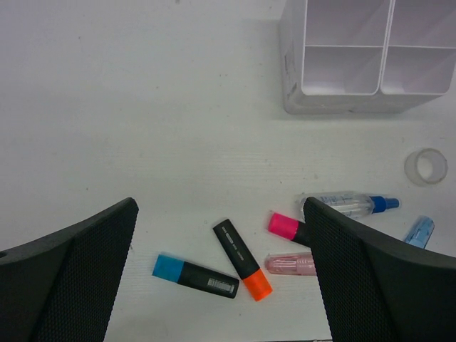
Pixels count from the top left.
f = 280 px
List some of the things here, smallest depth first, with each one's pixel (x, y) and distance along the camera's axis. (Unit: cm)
white compartment organizer: [356, 55], 32.4 cm
blue and black highlighter: [182, 272], 32.9 cm
orange and black highlighter: [246, 267], 33.8 cm
pink and black highlighter: [291, 229], 34.9 cm
pink plastic tube: [292, 263], 34.9 cm
clear bottle with blue cap: [352, 204], 35.0 cm
clear tape roll: [425, 167], 39.4 cm

